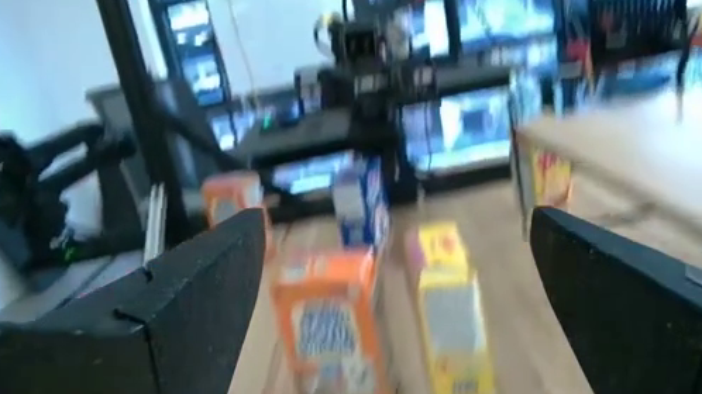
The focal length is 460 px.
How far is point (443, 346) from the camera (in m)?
0.30
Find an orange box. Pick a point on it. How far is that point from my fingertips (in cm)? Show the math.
Where the fingertips would meet: at (404, 224), depth ≈ 10.9 cm
Orange box: at (327, 296), depth ≈ 32.6 cm
Forward = object depth − fingertip depth = 32.6 − 10.9 = 21.7 cm
Right of the fingertips ≈ -3.4 cm
Down from the fingertips ≈ 8.8 cm
Straight-line distance = √(forward² + right² + down²) = √(21.7² + (-3.4)² + 8.8²) = 23.7 cm
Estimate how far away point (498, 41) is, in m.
3.38
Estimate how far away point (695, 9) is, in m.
2.26
